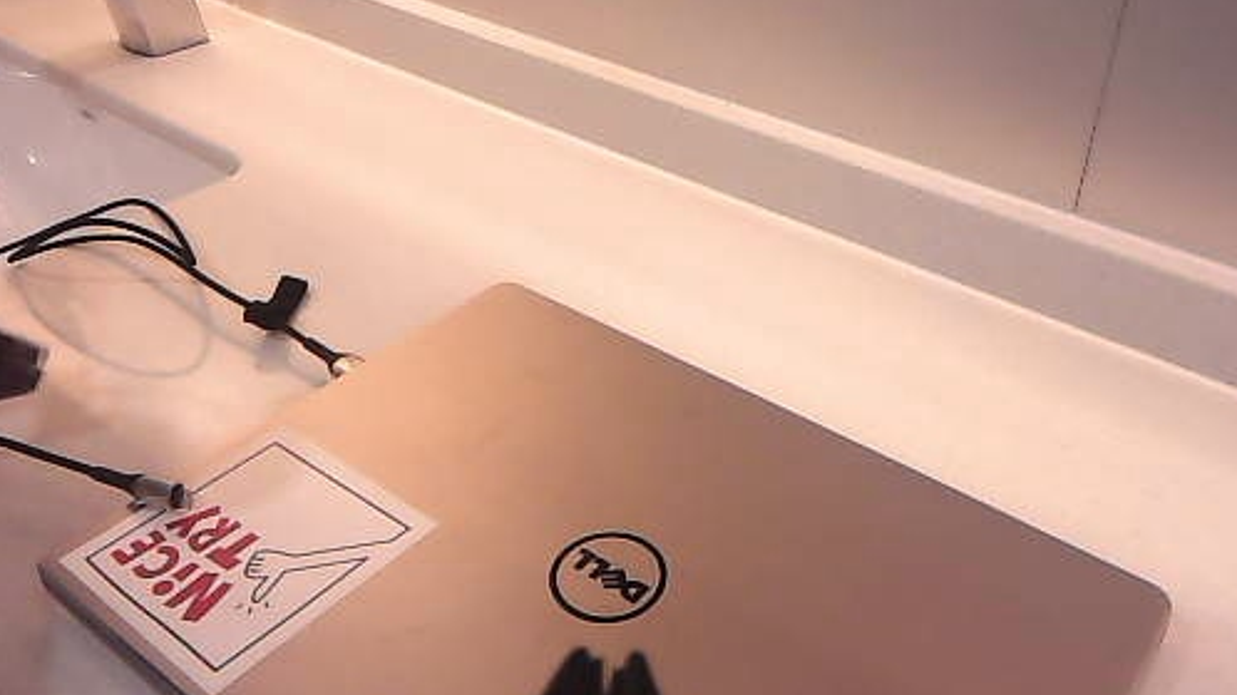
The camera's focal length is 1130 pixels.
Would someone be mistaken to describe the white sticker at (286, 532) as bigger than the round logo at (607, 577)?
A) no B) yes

A

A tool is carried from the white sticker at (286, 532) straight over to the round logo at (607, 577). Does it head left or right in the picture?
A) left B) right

B

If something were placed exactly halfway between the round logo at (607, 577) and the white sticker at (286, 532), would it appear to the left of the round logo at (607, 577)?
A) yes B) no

A

